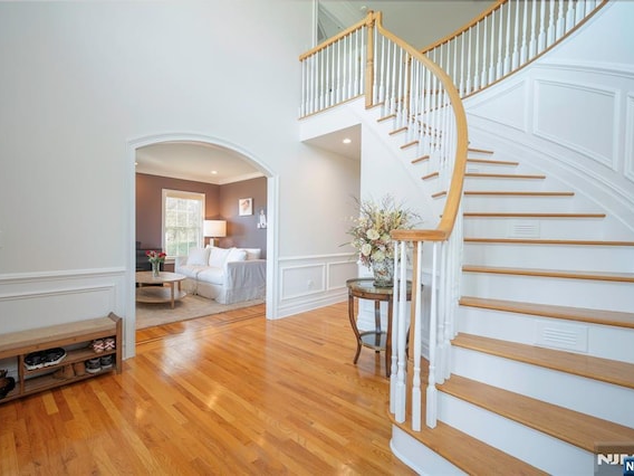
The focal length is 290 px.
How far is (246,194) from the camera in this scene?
7.08 meters

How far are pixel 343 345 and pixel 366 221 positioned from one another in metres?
1.32

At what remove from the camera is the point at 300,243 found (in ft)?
13.9

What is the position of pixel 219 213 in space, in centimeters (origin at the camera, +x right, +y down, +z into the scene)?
(-266, -65, 776)

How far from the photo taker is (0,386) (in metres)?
1.84

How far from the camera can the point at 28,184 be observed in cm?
210

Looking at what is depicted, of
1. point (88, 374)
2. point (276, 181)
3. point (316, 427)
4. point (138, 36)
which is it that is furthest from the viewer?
point (276, 181)

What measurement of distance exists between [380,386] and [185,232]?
6.58 m

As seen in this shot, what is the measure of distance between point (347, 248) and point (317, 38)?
11.4ft

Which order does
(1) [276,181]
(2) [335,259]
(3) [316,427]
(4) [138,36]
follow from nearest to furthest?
1. (3) [316,427]
2. (4) [138,36]
3. (1) [276,181]
4. (2) [335,259]

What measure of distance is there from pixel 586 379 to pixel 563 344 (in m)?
0.27

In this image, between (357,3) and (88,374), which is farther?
(357,3)

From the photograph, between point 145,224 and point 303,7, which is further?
point 145,224

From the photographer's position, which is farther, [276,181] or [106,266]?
[276,181]

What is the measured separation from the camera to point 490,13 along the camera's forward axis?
340cm

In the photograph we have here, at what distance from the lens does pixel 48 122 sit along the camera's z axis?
2181 mm

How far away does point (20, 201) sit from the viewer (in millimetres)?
2067

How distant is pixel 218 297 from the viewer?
187 inches

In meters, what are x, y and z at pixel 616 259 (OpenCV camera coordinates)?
(1.90, 0.14, 1.91)

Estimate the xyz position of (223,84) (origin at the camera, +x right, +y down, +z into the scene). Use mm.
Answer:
(-1095, -1790, 3348)

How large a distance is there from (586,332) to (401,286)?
2.98 ft

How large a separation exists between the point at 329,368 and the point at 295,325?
3.89ft

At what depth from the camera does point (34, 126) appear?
6.95ft
